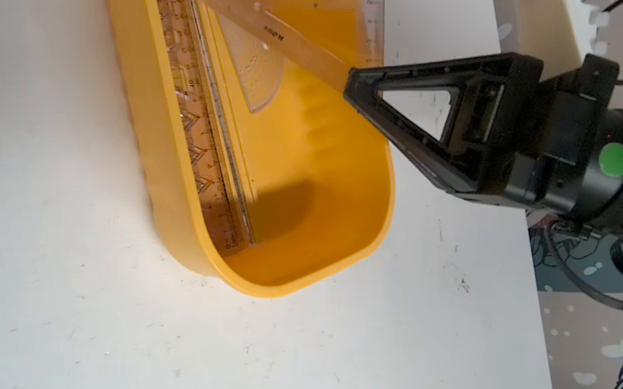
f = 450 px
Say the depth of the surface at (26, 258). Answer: approx. 203 mm
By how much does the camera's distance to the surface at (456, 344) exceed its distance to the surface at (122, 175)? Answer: approx. 239 mm
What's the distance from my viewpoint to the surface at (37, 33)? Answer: approx. 217 mm
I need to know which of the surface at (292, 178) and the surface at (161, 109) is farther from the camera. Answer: the surface at (292, 178)
